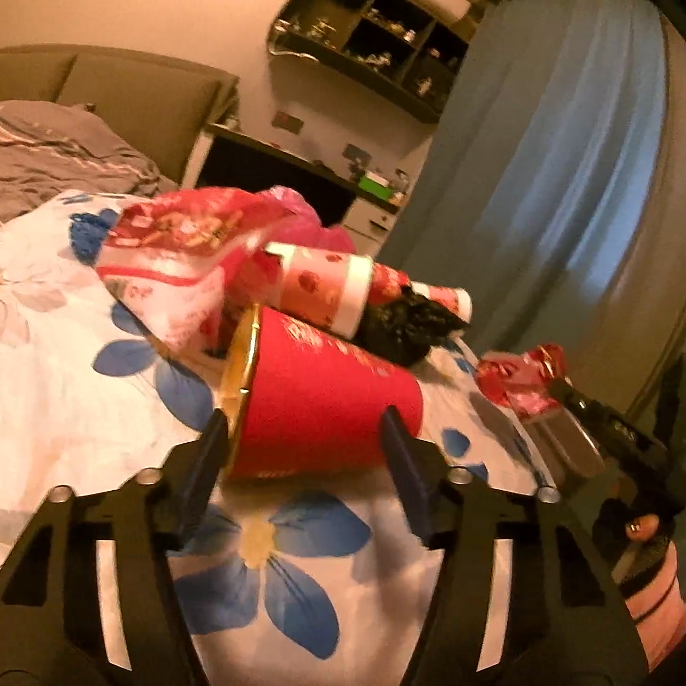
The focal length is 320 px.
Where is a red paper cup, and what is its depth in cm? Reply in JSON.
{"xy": [304, 399], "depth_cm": 10.7}
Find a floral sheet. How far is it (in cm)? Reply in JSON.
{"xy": [277, 580], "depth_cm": 10.0}
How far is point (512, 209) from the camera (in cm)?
78.1
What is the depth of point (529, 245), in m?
0.72
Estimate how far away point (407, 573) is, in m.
0.12
